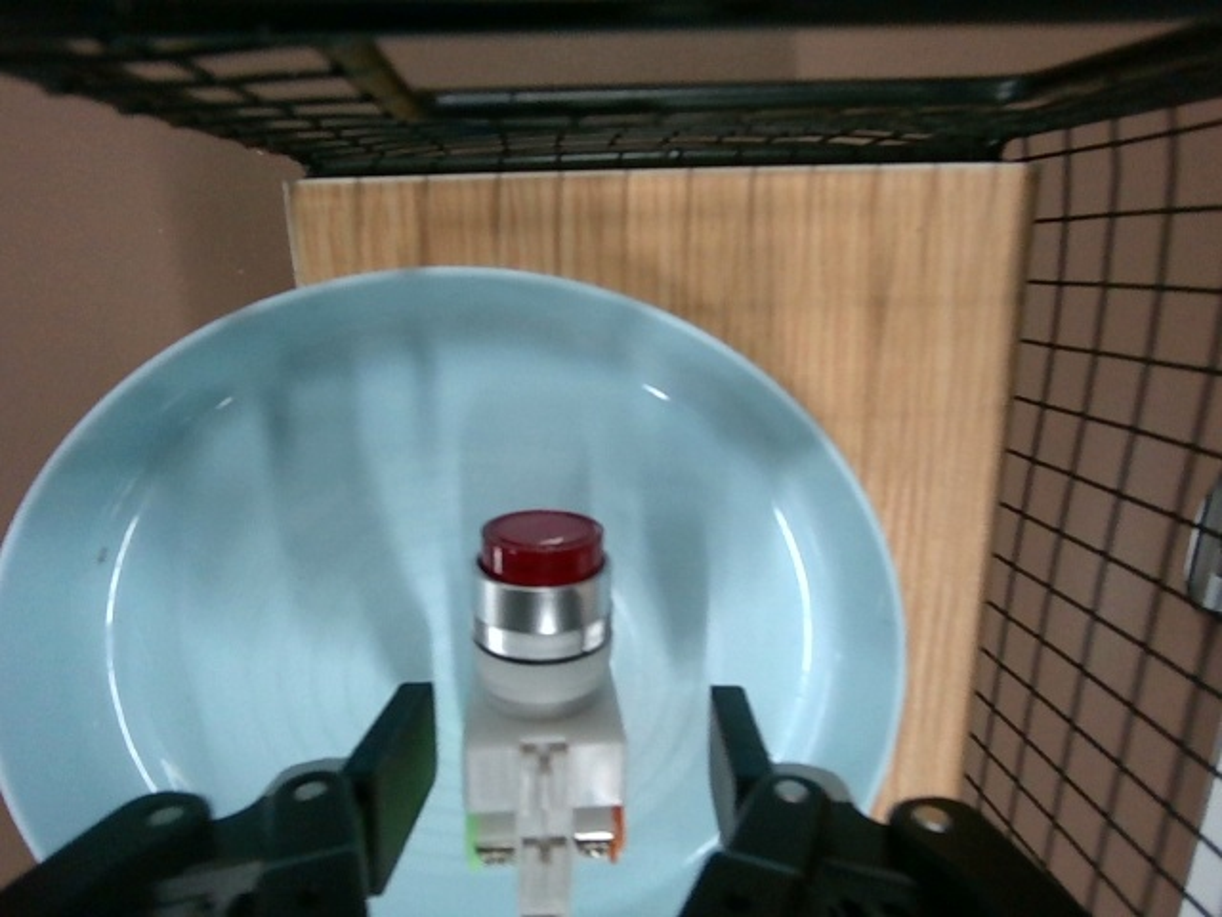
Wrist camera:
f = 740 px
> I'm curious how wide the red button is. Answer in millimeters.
Approximately 22 mm.
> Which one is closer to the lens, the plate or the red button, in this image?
The red button is closest.
